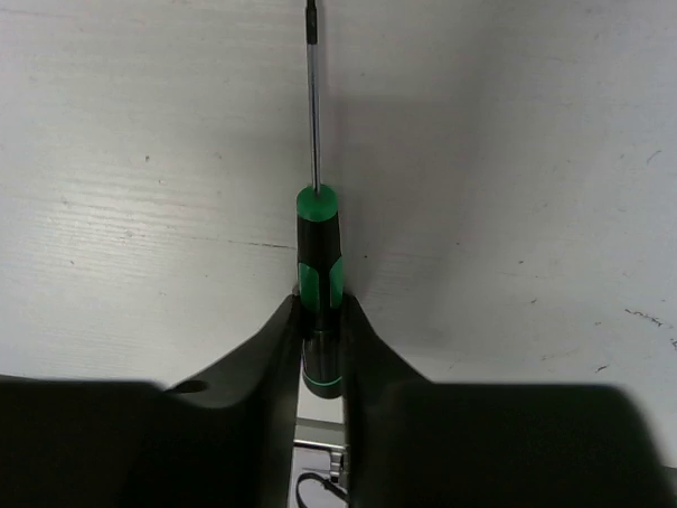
**Question:** What's the front-to-back distance from point (450,11) to point (475,364), relative to the camera?
**Answer:** 0.095 m

**Question:** What's the front-to-back distance from point (375,138) to point (400,248), relative to the camera?
**Answer:** 0.027 m

**Question:** What's the front-to-back distance from point (159,284) to point (71,325), relative to the camera?
**Answer:** 0.037 m

**Question:** how far away is point (358,127) from the camera in this shot
**Answer:** 0.090 m

**Question:** Please compute the straight-line distance between point (159,284) and point (71,325).
**Answer:** 0.068 m

